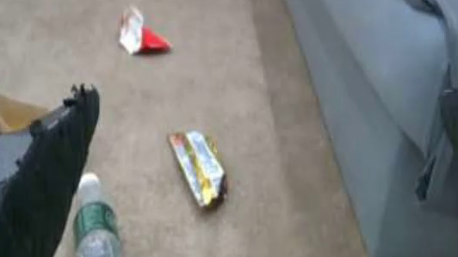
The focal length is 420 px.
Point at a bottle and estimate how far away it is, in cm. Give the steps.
Position in the image: (98, 244)
Edges: (74, 234), (117, 231)
Size in the image = sqrt((117 - 74)^2 + (234 - 231)^2) = 43 px
True size ≈ 5.4 cm
Depth = focal length * true size / size in the image = 420 * 5.4 / 43 = 52.7 cm
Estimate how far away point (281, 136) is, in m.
0.860
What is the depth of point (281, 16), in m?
1.341
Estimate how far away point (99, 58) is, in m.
1.041
